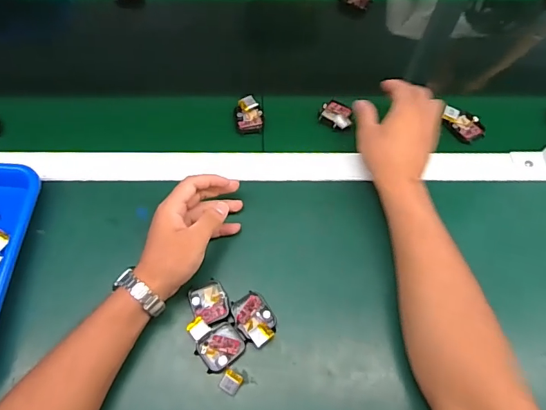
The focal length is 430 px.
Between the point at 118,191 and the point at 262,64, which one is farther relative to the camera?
the point at 262,64

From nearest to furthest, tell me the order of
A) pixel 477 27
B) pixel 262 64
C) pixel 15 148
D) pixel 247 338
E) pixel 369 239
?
pixel 247 338 < pixel 369 239 < pixel 15 148 < pixel 477 27 < pixel 262 64

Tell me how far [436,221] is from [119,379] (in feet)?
1.153

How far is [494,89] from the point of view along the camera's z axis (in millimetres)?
1484

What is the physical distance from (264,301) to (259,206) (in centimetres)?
11.1

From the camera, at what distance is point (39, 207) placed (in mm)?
490

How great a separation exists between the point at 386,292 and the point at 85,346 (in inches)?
11.93

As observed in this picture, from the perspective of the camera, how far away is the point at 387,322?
17.82 inches

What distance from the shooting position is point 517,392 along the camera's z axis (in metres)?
0.354

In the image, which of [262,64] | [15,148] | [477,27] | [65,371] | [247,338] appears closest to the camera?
[65,371]

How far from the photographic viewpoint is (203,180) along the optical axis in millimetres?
452

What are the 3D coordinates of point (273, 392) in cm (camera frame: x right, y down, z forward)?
(0.0, 18.4, 42.5)

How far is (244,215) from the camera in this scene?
50.2cm

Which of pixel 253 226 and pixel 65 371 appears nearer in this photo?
pixel 65 371

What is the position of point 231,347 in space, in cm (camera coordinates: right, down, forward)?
(-4.2, 14.3, 43.3)

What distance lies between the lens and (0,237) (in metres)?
0.460

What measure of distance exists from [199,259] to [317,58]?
121.4 centimetres

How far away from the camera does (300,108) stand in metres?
0.583

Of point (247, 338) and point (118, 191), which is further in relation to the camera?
point (118, 191)

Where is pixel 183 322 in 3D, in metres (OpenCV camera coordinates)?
(-0.092, 0.122, 0.443)

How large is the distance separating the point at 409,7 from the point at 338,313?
1.270m

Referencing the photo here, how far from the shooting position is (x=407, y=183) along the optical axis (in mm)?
458

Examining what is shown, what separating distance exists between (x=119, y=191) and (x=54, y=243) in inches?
3.67
